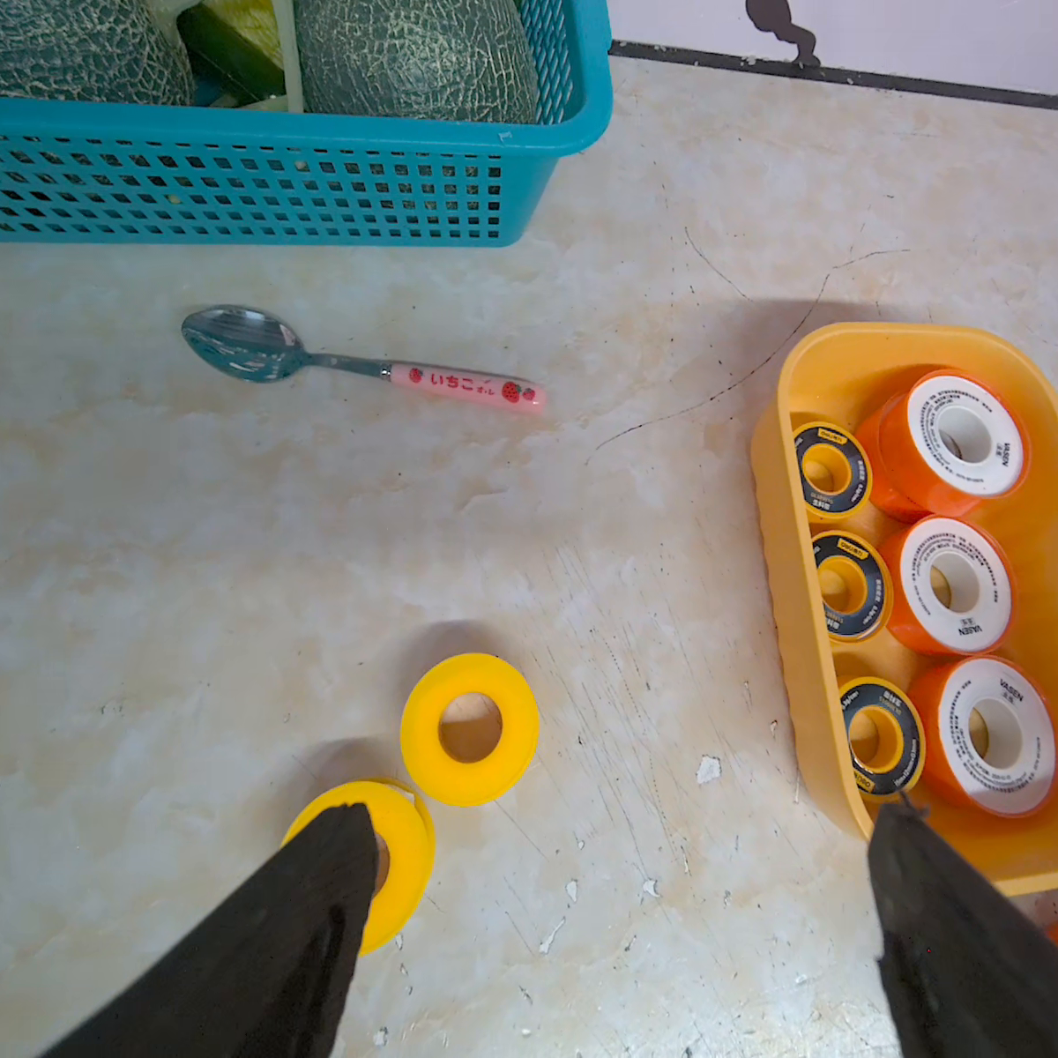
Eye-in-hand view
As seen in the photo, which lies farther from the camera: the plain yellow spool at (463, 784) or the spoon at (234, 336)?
the spoon
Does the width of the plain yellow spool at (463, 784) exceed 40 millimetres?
yes
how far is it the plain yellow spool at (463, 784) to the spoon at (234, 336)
22.4 centimetres
